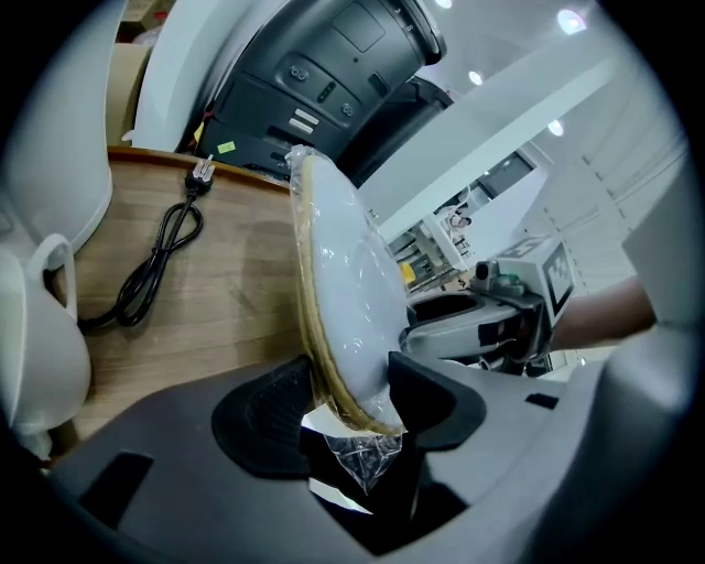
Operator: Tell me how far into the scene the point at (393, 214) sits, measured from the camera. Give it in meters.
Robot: The depth is 0.629 m.
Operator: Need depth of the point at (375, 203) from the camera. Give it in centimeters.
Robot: Approximately 68.1 cm.
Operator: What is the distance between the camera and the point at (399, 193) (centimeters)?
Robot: Close to 60.9 cm.
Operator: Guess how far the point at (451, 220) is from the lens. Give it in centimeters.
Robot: It's 291.7 cm away.
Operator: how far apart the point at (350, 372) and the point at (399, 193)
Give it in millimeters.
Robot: ~681 mm
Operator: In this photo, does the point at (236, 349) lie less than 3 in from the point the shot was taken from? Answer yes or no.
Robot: No
